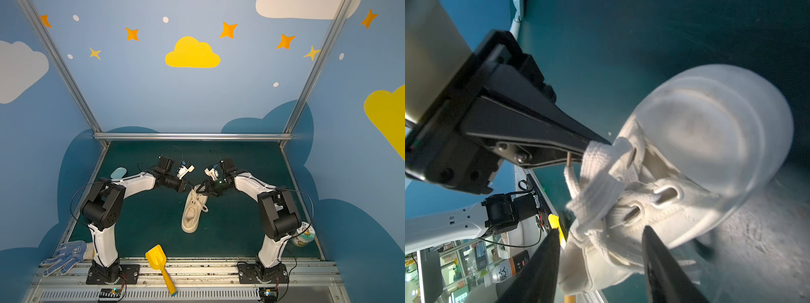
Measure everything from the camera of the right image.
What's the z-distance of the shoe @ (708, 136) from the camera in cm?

9.0 centimeters

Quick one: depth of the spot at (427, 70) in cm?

7.6 centimeters

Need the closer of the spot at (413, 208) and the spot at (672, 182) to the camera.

The spot at (672, 182)

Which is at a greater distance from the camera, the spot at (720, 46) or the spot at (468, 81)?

The spot at (720, 46)

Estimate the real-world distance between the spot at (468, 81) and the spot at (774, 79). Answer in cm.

18.1 centimeters

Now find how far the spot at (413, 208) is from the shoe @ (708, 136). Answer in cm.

89.6 centimeters

